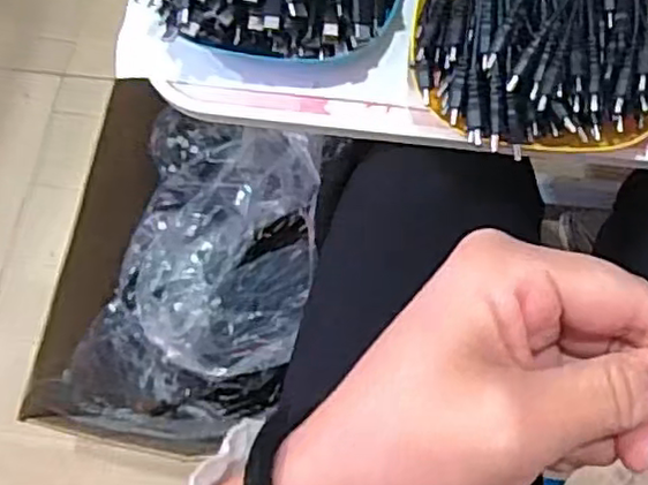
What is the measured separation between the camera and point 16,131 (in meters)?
1.042

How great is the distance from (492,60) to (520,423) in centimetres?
20.9

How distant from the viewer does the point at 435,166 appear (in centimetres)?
41.4

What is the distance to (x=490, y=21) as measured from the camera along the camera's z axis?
0.350 meters

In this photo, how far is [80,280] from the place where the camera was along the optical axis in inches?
29.57

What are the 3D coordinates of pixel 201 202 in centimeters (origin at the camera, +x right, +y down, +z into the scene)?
(-10.0, -3.7, 65.7)

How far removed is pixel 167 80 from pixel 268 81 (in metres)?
0.059

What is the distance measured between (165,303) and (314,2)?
1.013ft

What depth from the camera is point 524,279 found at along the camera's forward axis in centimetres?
20.2

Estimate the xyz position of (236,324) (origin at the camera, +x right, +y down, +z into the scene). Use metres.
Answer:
(-0.063, 0.060, 0.606)

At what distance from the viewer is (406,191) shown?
1.394ft

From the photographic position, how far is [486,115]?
347 mm

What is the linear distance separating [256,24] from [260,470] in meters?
0.235

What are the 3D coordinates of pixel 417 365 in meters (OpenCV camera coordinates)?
(0.026, 0.032, 0.203)

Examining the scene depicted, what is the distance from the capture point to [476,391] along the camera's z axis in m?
0.193

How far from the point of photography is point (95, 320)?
2.515ft

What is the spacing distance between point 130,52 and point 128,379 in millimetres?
428
